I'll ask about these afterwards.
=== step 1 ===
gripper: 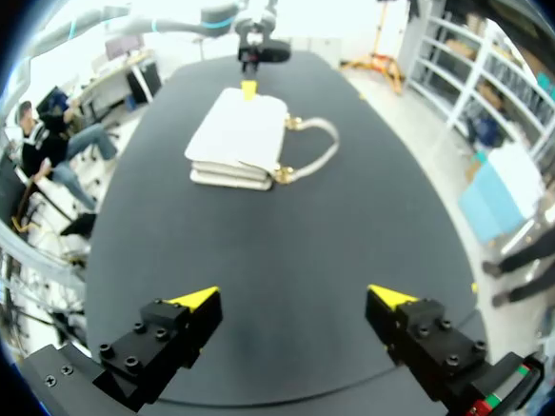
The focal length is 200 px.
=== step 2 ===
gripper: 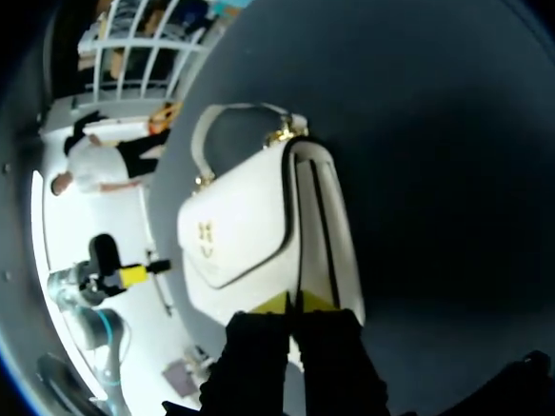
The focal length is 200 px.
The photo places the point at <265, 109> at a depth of 6.7 inches.
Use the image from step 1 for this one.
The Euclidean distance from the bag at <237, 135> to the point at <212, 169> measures 2.6 inches.
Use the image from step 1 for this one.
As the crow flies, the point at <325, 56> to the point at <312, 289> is 115.5 inches.
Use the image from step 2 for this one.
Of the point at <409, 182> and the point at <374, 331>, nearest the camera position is the point at <409, 182>.
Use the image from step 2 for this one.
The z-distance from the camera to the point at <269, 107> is 6.3 inches.
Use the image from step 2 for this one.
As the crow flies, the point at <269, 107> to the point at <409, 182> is 5.0 inches.
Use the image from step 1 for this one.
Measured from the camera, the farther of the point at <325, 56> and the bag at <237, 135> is the point at <325, 56>.
